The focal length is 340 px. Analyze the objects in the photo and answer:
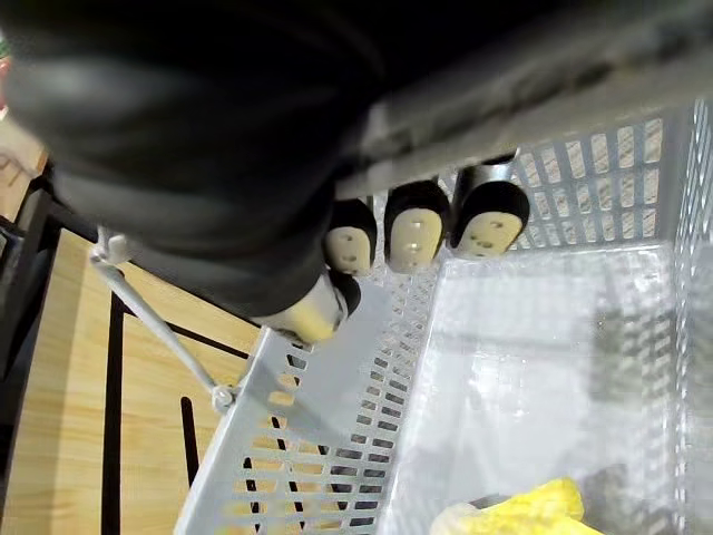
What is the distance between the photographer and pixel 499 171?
3.52 inches

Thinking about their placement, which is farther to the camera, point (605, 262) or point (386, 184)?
point (605, 262)

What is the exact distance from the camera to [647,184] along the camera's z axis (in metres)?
0.22

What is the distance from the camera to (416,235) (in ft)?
0.30

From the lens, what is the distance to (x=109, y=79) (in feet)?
0.14

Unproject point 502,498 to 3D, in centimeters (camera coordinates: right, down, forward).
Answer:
(12.0, 17.0, 25.9)

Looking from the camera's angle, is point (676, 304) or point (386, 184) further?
point (676, 304)

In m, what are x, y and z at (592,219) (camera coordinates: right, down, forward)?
(0.197, -0.049, 0.269)

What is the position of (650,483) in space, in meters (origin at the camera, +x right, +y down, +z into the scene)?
(0.196, 0.132, 0.212)

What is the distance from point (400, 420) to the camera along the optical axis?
0.964 ft

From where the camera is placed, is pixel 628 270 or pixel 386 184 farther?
pixel 628 270

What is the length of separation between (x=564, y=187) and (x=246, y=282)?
276 millimetres

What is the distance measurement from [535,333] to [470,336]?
0.174ft

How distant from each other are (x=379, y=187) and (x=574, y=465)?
0.28m

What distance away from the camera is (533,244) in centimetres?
28.8

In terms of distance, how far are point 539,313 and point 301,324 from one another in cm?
26.4

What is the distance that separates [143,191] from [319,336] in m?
0.07

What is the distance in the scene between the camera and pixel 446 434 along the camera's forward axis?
0.29m

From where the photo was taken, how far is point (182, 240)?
0.204 ft

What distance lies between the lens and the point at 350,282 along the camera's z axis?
10.6cm

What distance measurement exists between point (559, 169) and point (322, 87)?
0.825ft
